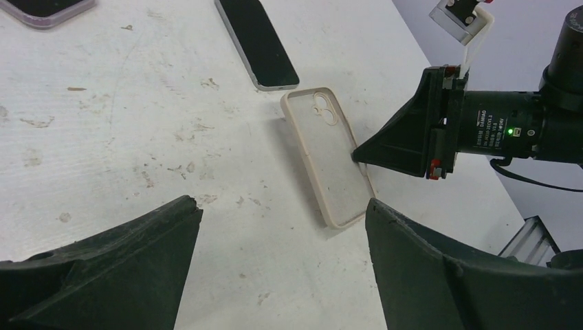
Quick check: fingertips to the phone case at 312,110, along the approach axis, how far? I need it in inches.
Roughly 6.9 in.
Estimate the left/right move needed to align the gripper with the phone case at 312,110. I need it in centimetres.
Roughly 2.8 cm to the right.
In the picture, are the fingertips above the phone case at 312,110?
No.
